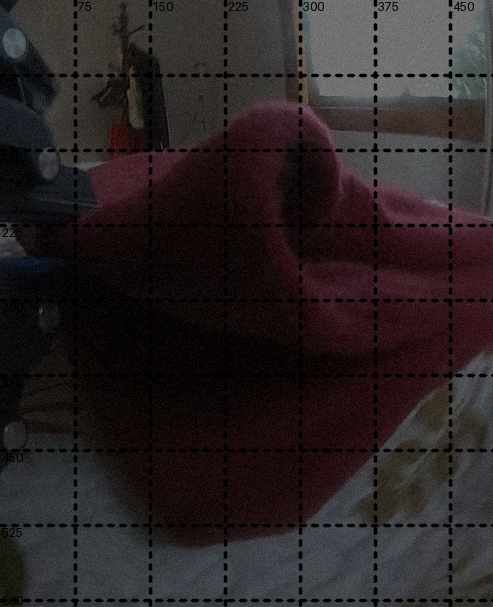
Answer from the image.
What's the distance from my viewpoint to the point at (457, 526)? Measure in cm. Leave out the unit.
14.9

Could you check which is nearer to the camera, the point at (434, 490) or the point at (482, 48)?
point at (434, 490)

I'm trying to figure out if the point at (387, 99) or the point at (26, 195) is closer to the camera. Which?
point at (26, 195)

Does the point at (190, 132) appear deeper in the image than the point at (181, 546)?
Yes

